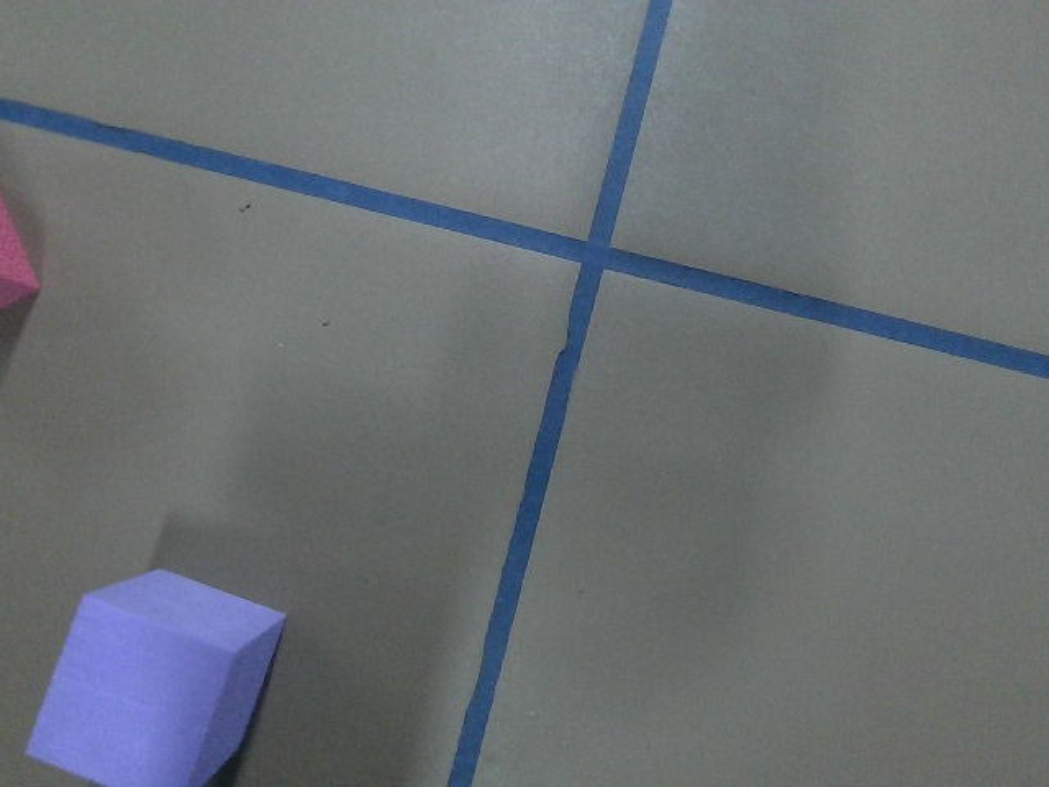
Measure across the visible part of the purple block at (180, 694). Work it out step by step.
Real size: about 7.7 cm
Opposite edges: (62, 651), (248, 720)
Size in pixels = sqrt((248 - 62)^2 + (720 - 651)^2) = 198 px
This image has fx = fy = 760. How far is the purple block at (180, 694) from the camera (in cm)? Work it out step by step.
Distance = focal length * real size / size in pixels = 760 * 7.7 / 198 = 29.6 cm
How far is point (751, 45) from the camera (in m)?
0.343
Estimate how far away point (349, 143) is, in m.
0.343
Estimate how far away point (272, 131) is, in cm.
34.4
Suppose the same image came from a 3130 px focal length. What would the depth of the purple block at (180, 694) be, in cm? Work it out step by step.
Distance = focal length * real size / size in pixels = 3130 * 7.7 / 198 = 121.7 cm
